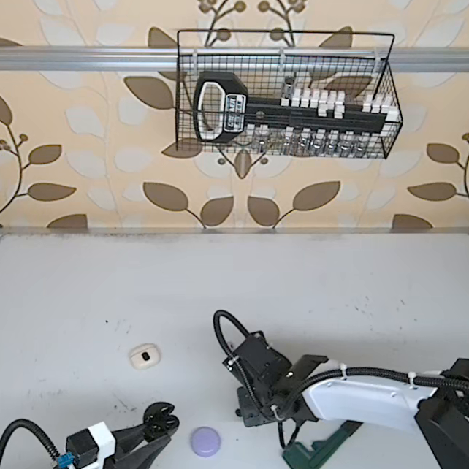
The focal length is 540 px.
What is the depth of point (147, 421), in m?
0.685
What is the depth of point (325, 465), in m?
0.886
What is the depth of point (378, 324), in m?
1.066
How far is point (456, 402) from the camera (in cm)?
55.0
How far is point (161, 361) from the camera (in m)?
1.017
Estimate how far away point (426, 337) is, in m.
1.056
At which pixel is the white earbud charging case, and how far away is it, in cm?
(142, 357), 99.1 cm
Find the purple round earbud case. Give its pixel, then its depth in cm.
(205, 442), 90.1 cm
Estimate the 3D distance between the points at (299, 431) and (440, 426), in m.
0.305
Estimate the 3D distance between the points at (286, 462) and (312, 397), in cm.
26.8
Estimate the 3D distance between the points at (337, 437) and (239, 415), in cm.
18.2
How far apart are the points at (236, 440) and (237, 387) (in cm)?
19.0
